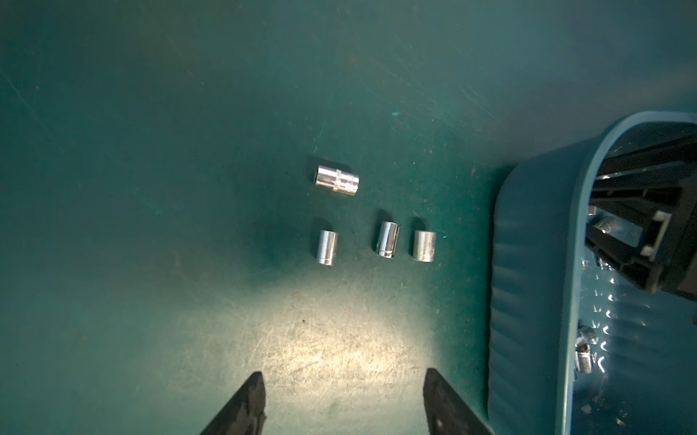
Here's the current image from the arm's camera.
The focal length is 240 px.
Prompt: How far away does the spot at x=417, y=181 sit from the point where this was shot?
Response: The estimated depth of the spot at x=417, y=181 from the camera is 16.2 cm.

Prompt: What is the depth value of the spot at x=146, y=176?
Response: The range from the camera to the spot at x=146, y=176 is 12.1 cm.

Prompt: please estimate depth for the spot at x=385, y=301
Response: Seen from the camera, the spot at x=385, y=301 lies at a depth of 16.4 cm.

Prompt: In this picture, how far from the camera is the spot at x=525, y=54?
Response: Seen from the camera, the spot at x=525, y=54 lies at a depth of 17.5 cm.

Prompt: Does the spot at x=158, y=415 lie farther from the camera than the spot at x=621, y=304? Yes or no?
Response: no

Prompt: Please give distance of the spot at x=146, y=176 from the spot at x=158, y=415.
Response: The direct distance between the spot at x=146, y=176 and the spot at x=158, y=415 works out to 12.1 cm.

